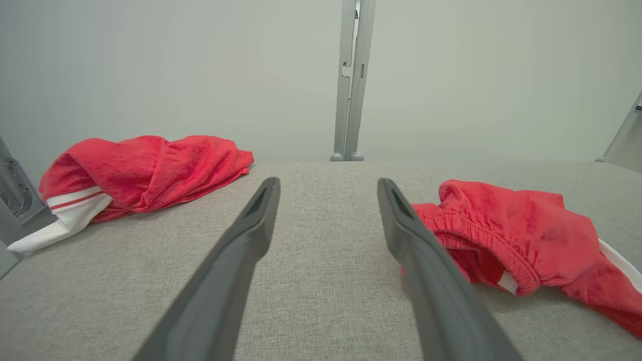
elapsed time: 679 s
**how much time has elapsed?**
679 seconds

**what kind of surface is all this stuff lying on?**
a flat grey speckled surface

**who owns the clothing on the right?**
can't tell from the photo

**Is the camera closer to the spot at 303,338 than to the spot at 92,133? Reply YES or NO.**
YES.

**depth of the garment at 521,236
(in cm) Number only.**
18.7

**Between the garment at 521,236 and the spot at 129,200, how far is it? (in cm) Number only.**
39.0

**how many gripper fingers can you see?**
there are two gripper fingers in view.

